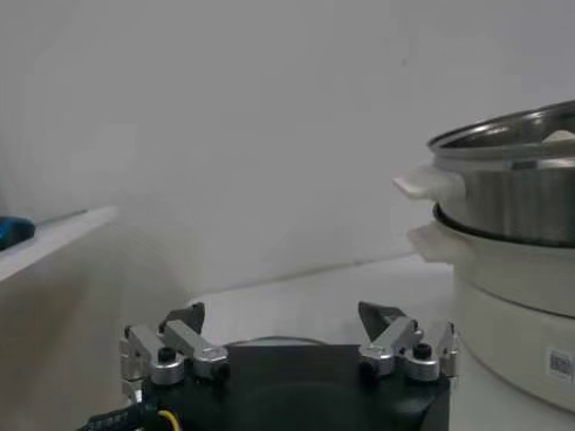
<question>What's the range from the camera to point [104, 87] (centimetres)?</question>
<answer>about 65.3 centimetres</answer>
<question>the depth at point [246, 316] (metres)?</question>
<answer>about 0.594 metres</answer>
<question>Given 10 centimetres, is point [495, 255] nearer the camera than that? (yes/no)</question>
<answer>no</answer>
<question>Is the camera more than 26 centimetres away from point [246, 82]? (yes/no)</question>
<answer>yes</answer>
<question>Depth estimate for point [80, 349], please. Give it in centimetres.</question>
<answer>about 76.2 centimetres</answer>
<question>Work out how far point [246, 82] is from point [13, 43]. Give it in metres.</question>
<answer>about 0.419 metres</answer>
